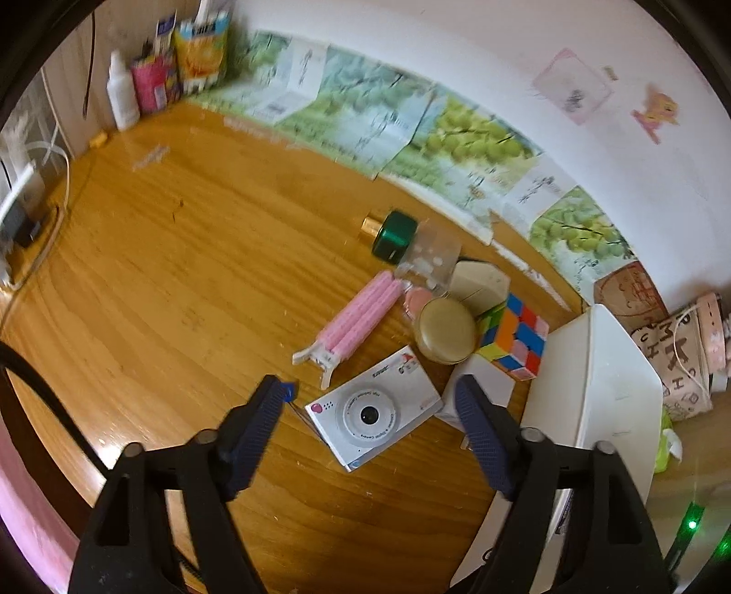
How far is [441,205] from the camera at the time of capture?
12.08 inches

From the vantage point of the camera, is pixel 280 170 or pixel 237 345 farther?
pixel 280 170

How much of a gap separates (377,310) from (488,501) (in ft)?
0.682

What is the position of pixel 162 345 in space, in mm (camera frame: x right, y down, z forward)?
(-159, 31, 176)

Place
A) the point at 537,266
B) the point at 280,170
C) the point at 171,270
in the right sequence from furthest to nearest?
the point at 537,266 > the point at 280,170 > the point at 171,270

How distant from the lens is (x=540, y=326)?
0.212m

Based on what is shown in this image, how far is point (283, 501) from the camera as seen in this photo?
0.161 meters

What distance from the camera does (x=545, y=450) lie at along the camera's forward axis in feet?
0.200

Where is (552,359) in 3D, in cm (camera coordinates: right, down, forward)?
(18.7, 5.4, 23.4)

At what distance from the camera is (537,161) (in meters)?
0.271

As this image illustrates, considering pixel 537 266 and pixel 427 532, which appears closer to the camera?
pixel 427 532

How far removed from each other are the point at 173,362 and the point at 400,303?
0.638ft

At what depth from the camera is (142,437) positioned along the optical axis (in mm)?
144

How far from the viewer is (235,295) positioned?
0.208 metres

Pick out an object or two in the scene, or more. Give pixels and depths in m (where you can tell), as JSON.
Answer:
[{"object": "colourful puzzle cube", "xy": [513, 336], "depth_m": 0.199}, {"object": "small white box", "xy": [497, 386], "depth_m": 0.206}, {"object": "gold round tin", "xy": [448, 329], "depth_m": 0.209}, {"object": "beige case", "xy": [481, 281], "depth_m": 0.206}, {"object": "green-capped clear bottle", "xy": [394, 233]}, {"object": "pink razor pack", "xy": [354, 322], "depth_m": 0.205}]

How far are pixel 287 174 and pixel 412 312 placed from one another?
19.3 centimetres

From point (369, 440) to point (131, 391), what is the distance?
0.612ft

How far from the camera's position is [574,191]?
0.880 ft
